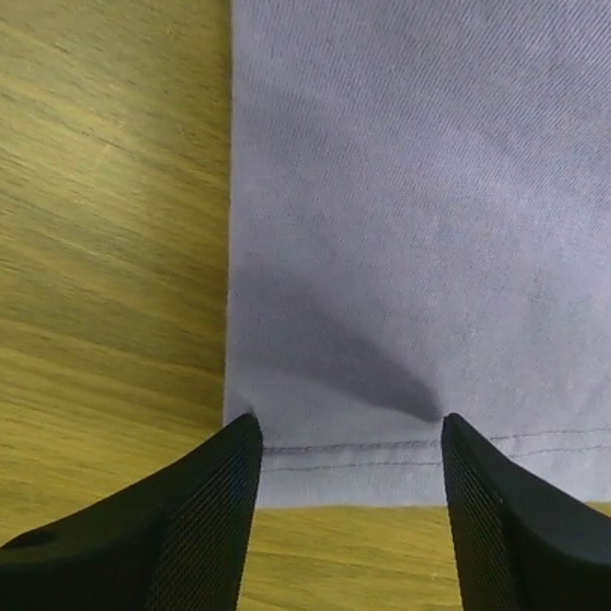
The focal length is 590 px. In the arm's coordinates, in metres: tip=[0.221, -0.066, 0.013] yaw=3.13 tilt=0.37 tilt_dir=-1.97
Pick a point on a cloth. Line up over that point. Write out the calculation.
Cloth: pixel (546, 211)
Where the gripper would land: (346, 406)
Error right in the picture ≈ 0.046 m
Error up in the picture ≈ 0.051 m
Picture right, in the arm's axes = (cos(yaw), sin(yaw)) = (cos(3.13), sin(3.13)) = (-1.000, 0.012)
Picture up, in the arm's axes = (-sin(yaw), cos(yaw)) = (-0.012, -1.000)
Move = error right · picture right + error up · picture up = 0.046 · (-1.000, 0.012) + 0.051 · (-0.012, -1.000) = (-0.047, -0.050) m
Goal = tip + move = (0.221, -0.066) + (-0.047, -0.050) = (0.174, -0.116) m
Distance to move = √((-0.047)² + (-0.050)²) = 0.069 m
Lined up before the move (within 0.02 m)? 0.069 ≥ 0.02, so no
